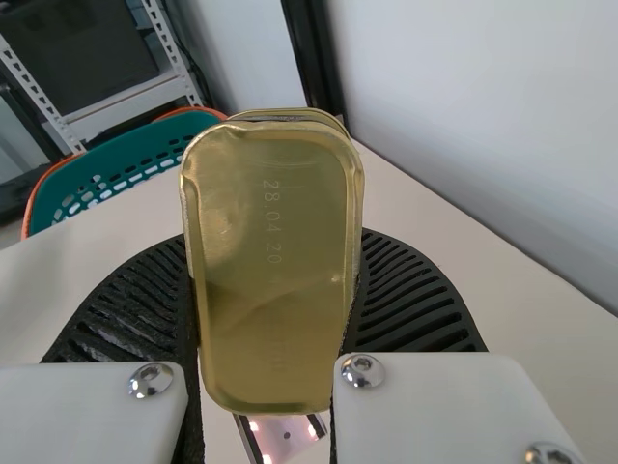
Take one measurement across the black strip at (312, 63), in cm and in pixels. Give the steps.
Physical size ≈ 5.1 cm
Edges: (297, 66), (335, 59)
Size in pixels = √((335 - 297)² + (66 - 59)²) = 39 px
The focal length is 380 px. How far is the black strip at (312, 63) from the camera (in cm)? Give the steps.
Distance from the camera = focal length × physical size / size in pixels = 380 × 5.1 / 39 = 49.7 cm
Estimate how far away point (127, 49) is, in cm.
114.6
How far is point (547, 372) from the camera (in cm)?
23.1
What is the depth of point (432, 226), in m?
0.339
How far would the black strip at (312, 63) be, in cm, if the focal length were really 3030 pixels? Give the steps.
Distance from the camera = focal length × physical size / size in pixels = 3030 × 5.1 / 39 = 396.2 cm
